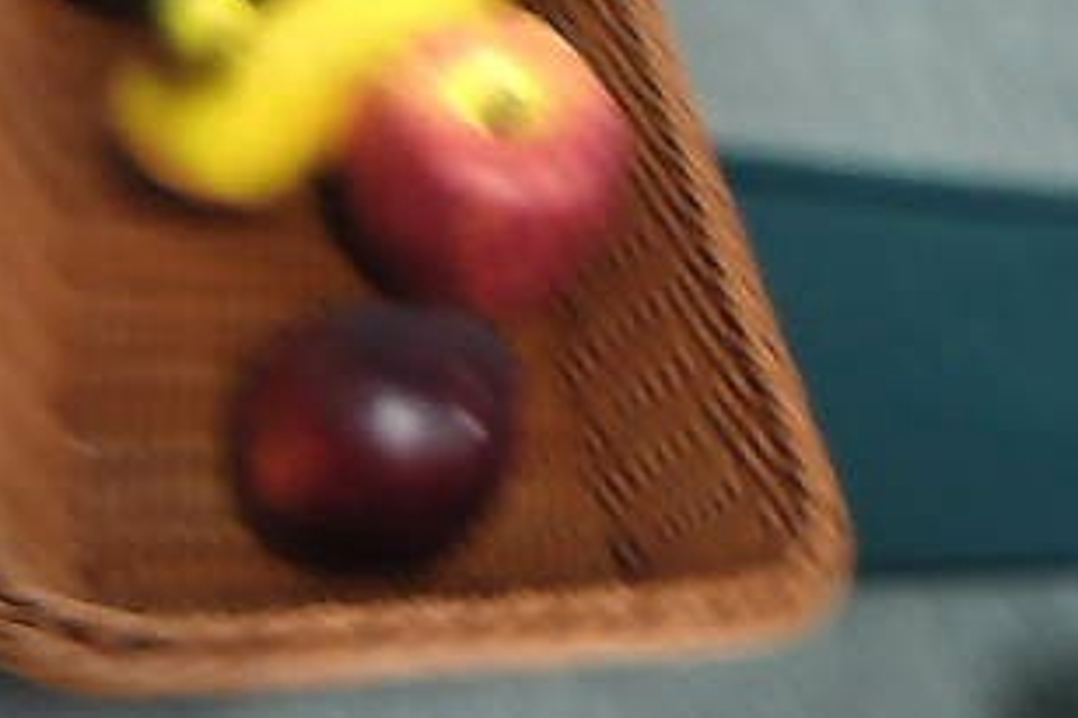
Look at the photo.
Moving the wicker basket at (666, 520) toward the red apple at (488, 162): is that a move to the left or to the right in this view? Left
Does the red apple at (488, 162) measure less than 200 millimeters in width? Yes
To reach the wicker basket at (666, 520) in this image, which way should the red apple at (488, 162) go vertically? Down
